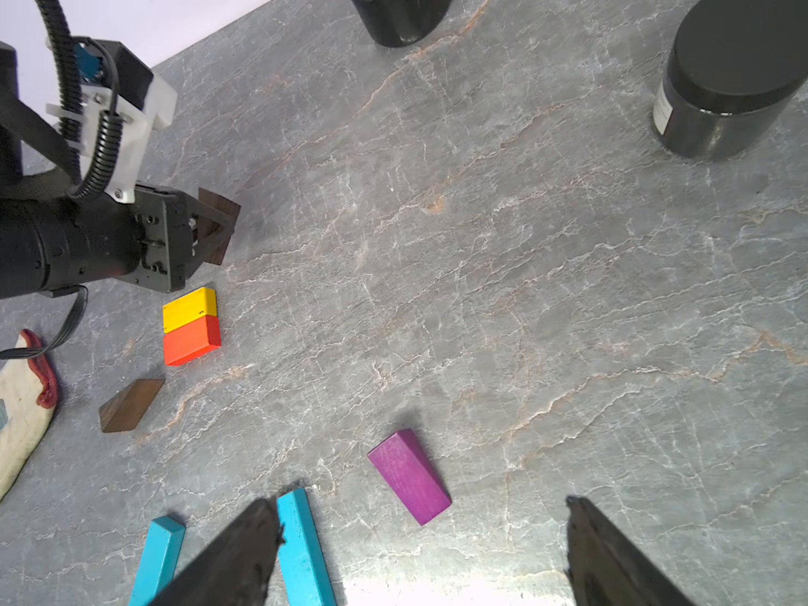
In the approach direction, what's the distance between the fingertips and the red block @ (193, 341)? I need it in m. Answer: 0.248 metres
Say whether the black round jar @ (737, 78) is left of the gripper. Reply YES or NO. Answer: NO
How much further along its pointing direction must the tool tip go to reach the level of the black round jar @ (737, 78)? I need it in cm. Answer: 16.9 centimetres
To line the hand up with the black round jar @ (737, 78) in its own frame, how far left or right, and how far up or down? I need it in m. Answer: Right by 0.174 metres, up by 0.108 metres
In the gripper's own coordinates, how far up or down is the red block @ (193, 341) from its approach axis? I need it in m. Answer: Down by 0.093 metres
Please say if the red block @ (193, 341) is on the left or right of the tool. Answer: Left
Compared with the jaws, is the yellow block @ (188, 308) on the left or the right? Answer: Left
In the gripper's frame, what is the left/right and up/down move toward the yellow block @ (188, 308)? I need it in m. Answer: Left by 0.234 metres, down by 0.070 metres
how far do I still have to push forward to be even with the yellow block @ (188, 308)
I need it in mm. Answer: 272 millimetres
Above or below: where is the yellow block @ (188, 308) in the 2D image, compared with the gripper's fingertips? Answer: Above
